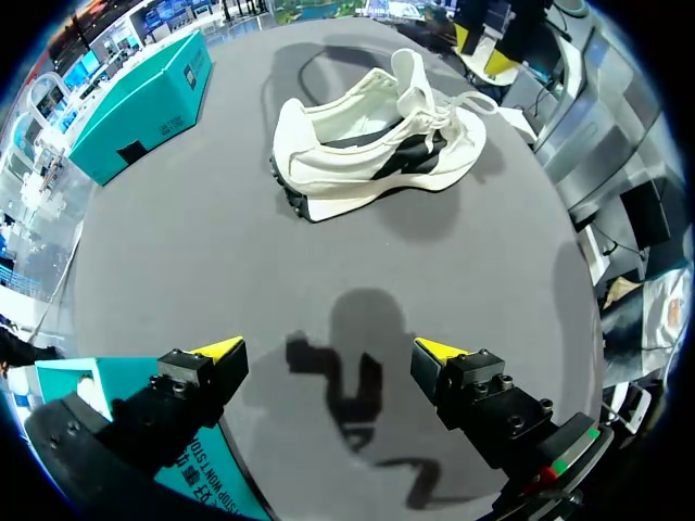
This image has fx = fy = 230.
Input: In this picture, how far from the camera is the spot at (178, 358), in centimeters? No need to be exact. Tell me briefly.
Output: The distance from the camera to the spot at (178, 358) is 6 centimeters.
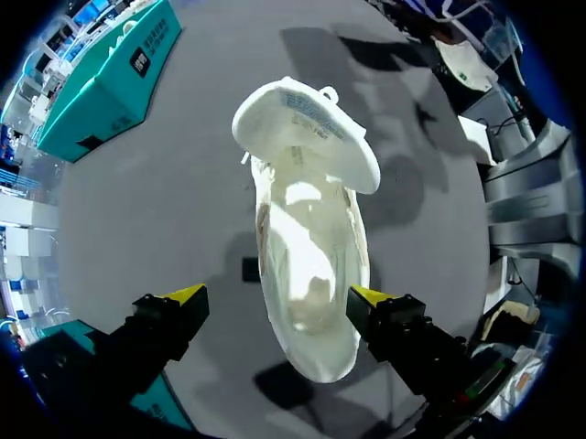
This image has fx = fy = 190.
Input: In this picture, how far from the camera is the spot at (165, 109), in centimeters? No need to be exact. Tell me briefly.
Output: The distance from the camera to the spot at (165, 109) is 24 centimeters.
